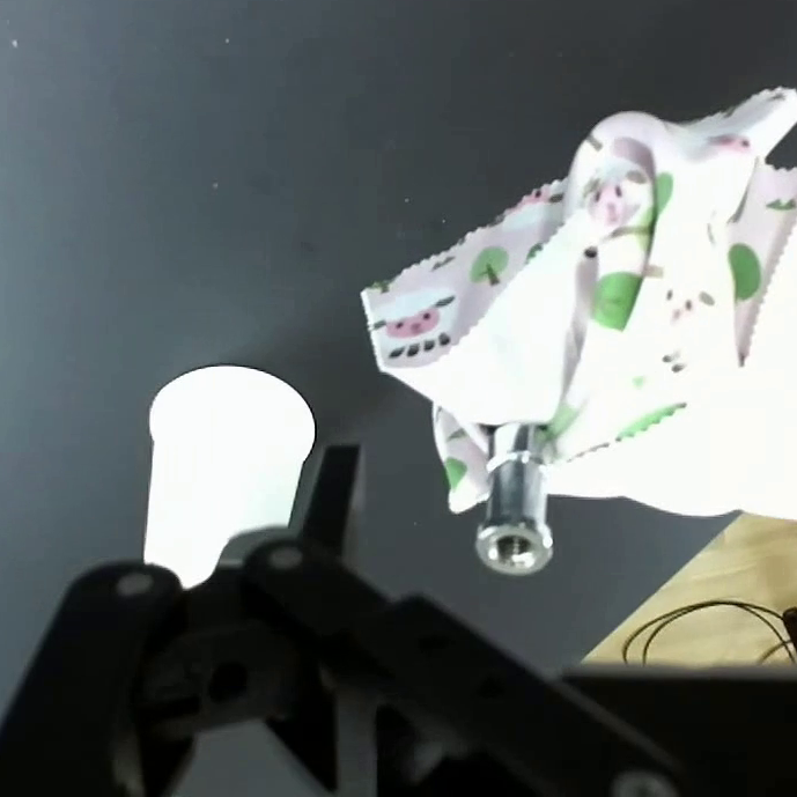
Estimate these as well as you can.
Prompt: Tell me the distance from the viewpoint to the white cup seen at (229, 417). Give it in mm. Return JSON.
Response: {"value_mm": 464}

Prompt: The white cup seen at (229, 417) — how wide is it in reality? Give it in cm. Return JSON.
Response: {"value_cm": 7.8}

